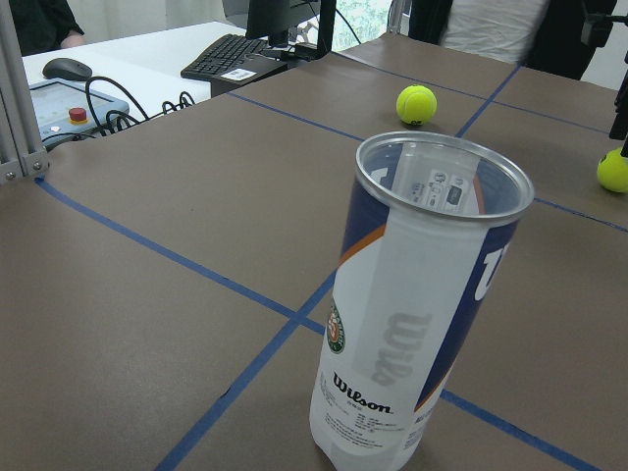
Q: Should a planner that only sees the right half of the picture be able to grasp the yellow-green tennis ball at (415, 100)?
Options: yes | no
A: yes
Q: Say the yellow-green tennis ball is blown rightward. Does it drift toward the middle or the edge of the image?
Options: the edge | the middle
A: the edge
